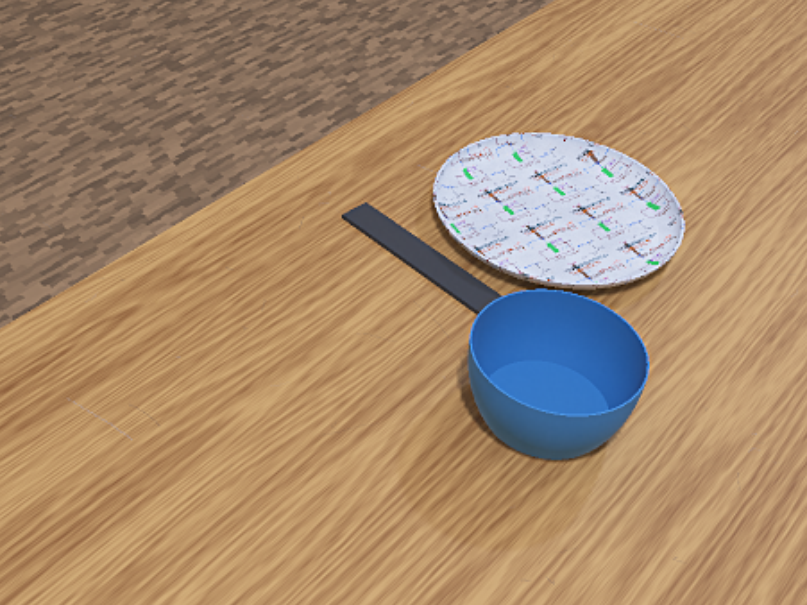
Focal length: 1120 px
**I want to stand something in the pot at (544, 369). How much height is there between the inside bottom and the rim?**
about 2.1 inches

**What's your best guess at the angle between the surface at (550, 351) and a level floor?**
about 65 degrees

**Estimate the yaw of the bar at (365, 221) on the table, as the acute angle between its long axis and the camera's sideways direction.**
about 45 degrees

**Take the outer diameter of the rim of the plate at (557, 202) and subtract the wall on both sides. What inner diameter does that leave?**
about 7.6 inches

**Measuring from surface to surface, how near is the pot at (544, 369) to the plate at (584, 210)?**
about 2.2 inches

